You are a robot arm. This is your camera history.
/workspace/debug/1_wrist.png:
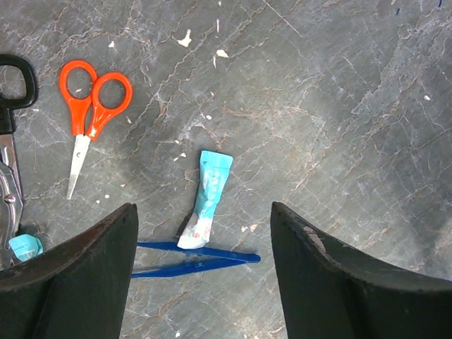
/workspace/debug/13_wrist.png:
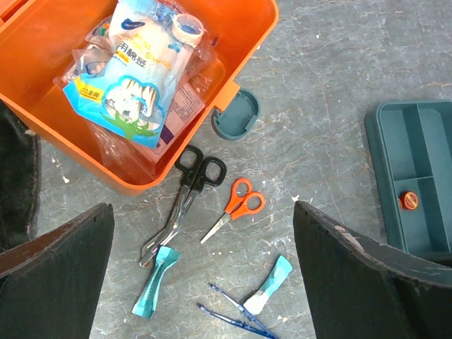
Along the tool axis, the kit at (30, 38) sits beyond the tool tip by 173 mm.
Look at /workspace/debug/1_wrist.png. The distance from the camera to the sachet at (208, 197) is 230 mm.
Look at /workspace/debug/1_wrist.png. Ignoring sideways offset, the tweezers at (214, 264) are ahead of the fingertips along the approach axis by 22 mm.
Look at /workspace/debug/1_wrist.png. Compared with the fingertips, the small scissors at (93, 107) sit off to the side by 69 mm to the left.
